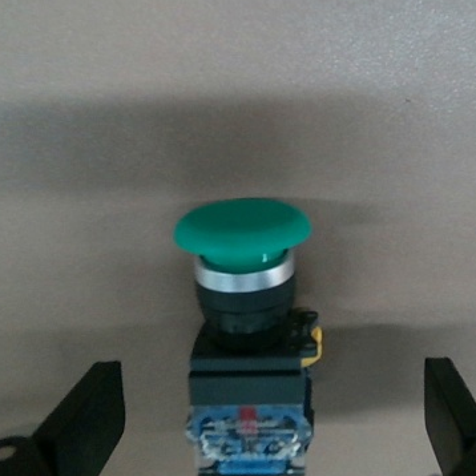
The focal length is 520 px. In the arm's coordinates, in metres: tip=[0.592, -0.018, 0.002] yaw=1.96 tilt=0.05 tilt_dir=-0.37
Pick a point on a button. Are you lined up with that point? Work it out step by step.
Button: at (245, 326)
Going straight down, the gripper lands at: (273, 368)
Error right in the picture ≈ -0.005 m
Error up in the picture ≈ 0.025 m
Picture right, in the arm's axes = (cos(yaw), sin(yaw)) = (cos(1.96), sin(1.96)) = (-0.379, 0.925)
Picture up, in the arm's axes = (-sin(yaw), cos(yaw)) = (-0.925, -0.379)
Move = error right · picture right + error up · picture up = -0.005 · (-0.379, 0.925) + 0.025 · (-0.925, -0.379) = (-0.021, -0.014) m
Goal = tip + move = (0.592, -0.018) + (-0.021, -0.014) = (0.571, -0.032) m
Length of the move = √((-0.021)² + (-0.014)²) = 0.025 m
Lined up (within 0.02 m)? 0.025 ≥ 0.02, so no
